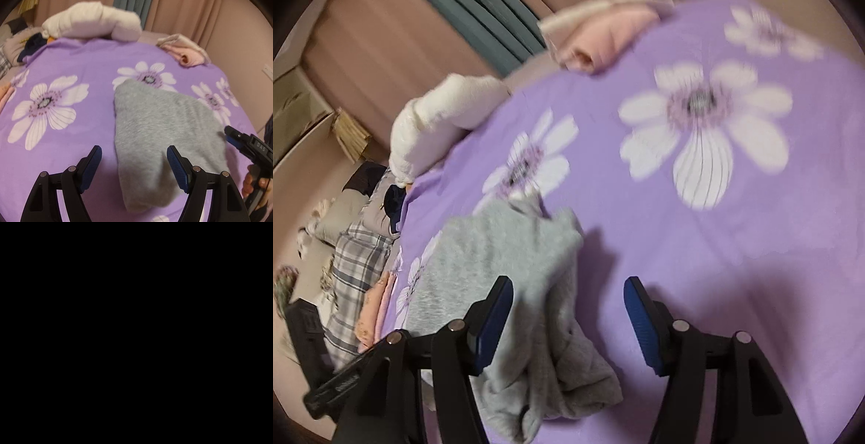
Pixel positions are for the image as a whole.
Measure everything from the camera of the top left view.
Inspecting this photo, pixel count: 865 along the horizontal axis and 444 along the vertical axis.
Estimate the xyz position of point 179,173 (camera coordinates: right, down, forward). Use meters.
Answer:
(0.037, 0.053, 0.077)

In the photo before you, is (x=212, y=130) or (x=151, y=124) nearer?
(x=151, y=124)

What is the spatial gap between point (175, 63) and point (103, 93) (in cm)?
38.0

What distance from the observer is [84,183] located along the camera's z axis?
62 mm

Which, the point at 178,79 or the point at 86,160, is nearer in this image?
the point at 86,160

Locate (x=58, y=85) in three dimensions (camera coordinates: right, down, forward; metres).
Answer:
(-0.235, -0.083, 0.265)

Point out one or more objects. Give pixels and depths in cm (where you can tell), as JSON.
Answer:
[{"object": "rolled white blanket", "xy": [93, 20]}, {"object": "dark garment", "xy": [31, 46]}, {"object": "grey knit garment", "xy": [153, 121], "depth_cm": 16.6}, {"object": "purple flowered bedsheet", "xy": [74, 64], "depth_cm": 34.7}]

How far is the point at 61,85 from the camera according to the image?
10.44 inches

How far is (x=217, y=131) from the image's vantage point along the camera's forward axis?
0.616ft

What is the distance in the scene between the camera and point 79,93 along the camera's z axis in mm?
255

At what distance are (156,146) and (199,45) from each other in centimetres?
166.6

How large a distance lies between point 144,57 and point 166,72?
4.68 inches

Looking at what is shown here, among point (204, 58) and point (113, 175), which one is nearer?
point (113, 175)

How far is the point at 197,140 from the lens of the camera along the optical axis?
0.548 feet

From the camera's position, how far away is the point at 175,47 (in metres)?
0.476

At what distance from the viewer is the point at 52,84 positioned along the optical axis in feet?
0.865

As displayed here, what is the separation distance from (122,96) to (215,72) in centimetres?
71.8

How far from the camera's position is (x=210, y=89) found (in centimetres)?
45.9
